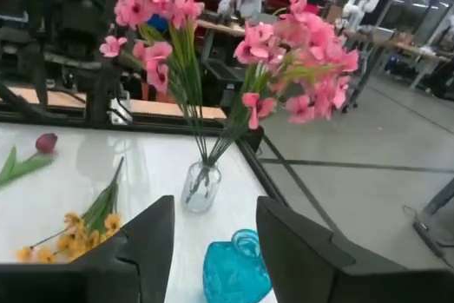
Which way, and how far, should the hand shift sideways to be centered on the pink flowers at <259, 52>, in cm? Digits only. Count left as positive.
-5
From the fingertips, how far forward (along the gripper axis) is the pink flowers at <259, 52>, in cm? Digits only.
17
